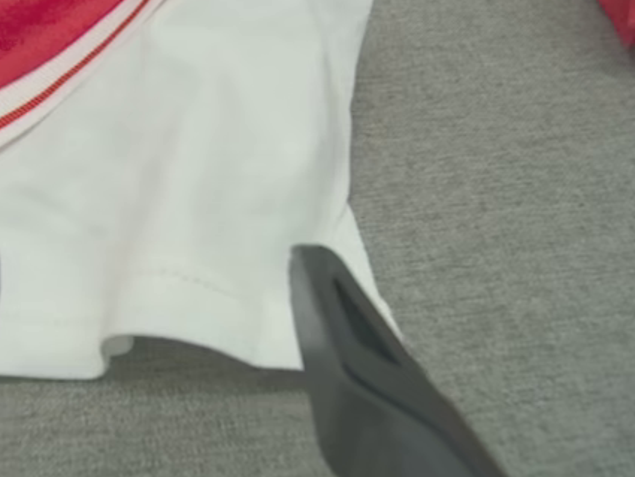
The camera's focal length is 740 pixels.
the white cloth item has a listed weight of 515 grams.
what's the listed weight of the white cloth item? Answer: it's listed at 515 grams.
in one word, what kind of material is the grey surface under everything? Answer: fabric
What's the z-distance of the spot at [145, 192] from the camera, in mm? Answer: 154 millimeters
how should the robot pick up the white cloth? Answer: pinch it gently by the hem and lift slowly so it doesn't bunch up or snag.
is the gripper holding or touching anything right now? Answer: the dark gripper finger is over the edge of the white fabric, but it's not clear if it's actually touching it.
